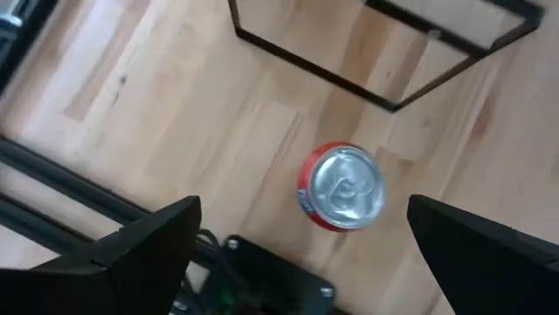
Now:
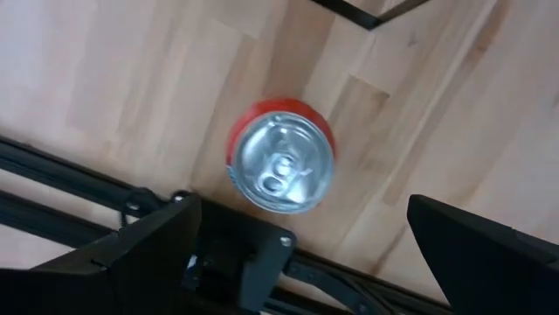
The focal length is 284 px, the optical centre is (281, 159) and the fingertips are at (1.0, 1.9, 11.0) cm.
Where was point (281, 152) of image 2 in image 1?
[345, 177]
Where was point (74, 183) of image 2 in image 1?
[136, 219]
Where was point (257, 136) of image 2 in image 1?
[327, 162]
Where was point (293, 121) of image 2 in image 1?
[354, 154]
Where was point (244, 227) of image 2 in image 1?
[287, 274]
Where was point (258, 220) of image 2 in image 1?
[300, 269]
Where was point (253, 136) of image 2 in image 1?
[325, 163]
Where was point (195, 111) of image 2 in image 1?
[253, 167]
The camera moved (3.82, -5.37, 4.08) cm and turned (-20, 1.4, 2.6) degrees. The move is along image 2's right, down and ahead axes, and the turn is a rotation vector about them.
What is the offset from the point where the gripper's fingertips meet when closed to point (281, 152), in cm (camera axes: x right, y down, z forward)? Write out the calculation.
In image 1: (345, 177)
Lens distortion: small
Without the rotation = (345, 177) rotated by (20, -1.4, -2.6) degrees = (339, 73)
Shift in y = 73 - 152 = -79 px
Pixels from centre = 73 - 159 = -86 px
Depth = (focal length * move down - pixels from centre * move ahead) / shift = (284 * (-5.37) - (-86) * 4.08) / (-79) = (-1525.08 - (-350.88)) / (-79) = -1174.2 / (-79) = 14.9 cm
Right of the camera = (x - centre x) * depth / focal length = (281 - 281) * 14.9 / 284 = 0.0 cm
Down from the camera = (y - centre y) * depth / focal length = (152 - 159) * 14.9 / 284 = -0.4 cm
Offset = (right, down, depth) - fingertips = (0.0, -0.4, 14.9) - (1.0, 1.9, 11.0) = (-1.0, -2.3, 3.9) cm
Between the fingers? no
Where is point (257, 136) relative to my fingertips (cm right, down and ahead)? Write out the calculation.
In image 1: (327, 162)
Lens distortion: small
Without the rotation = (327, 162) rotated by (20, -1.4, -2.6) degrees = (320, 57)
Shift in y = 57 - 136 = -79 px
Pixels from centre = 57 - 159 = -102 px
Depth = (focal length * move down - pixels from centre * move ahead) / shift = (284 * (-5.37) - (-102) * 4.08) / (-79) = (-1525.08 - (-416.16)) / (-79) = -1108.92 / (-79) = 14.0 cm
Right of the camera = (x - centre x) * depth / focal length = (257 - 281) * 14.0 / 284 = -1.2 cm
Down from the camera = (y - centre y) * depth / focal length = (136 - 159) * 14.0 / 284 = -1.1 cm
Offset = (right, down, depth) - fingertips = (-1.2, -1.1, 14.0) - (1.0, 1.9, 11.0) = (-2.2, -3.0, 3.0) cm
Between the fingers? no
